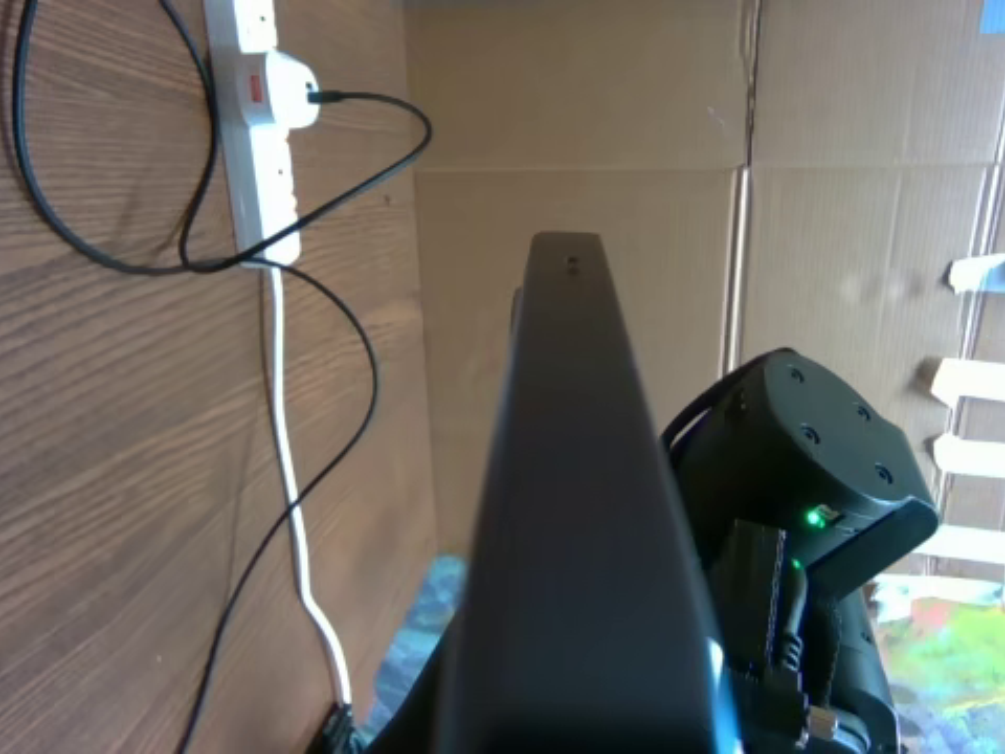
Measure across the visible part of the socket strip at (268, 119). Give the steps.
Physical size: about 6.7 cm
Edges: (220, 125), (316, 114)
Size in the image = sqrt((316 - 220)^2 + (125 - 114)^2) = 97 px
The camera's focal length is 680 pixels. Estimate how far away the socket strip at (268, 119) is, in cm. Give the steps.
Depth = focal length * physical size / size in the image = 680 * 6.7 / 97 = 47.0 cm
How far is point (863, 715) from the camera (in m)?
0.22
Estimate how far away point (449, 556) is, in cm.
109.8
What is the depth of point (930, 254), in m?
0.89
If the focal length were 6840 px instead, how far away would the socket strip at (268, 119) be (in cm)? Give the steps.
Depth = focal length * physical size / size in the image = 6840 * 6.7 / 97 = 472.5 cm
